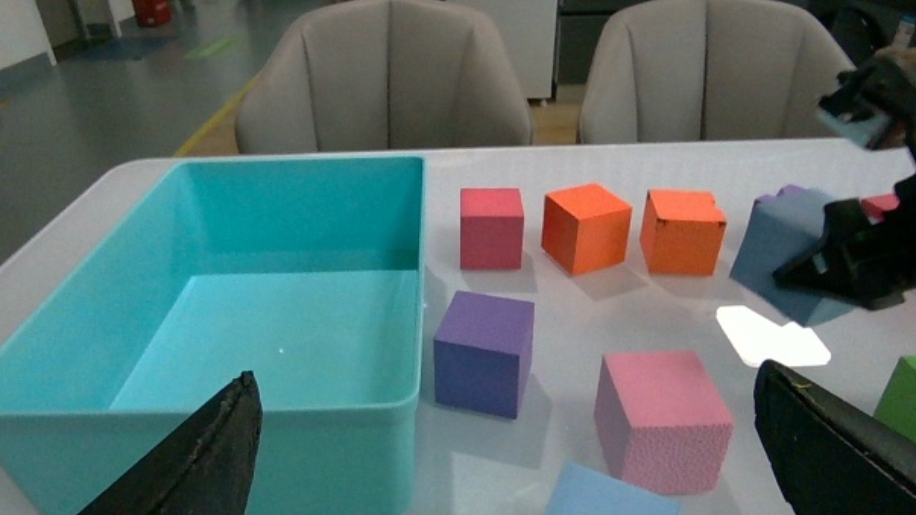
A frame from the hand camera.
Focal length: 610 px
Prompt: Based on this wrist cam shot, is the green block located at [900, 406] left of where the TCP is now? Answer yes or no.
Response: No

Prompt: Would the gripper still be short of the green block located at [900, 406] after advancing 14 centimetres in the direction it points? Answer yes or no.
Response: Yes

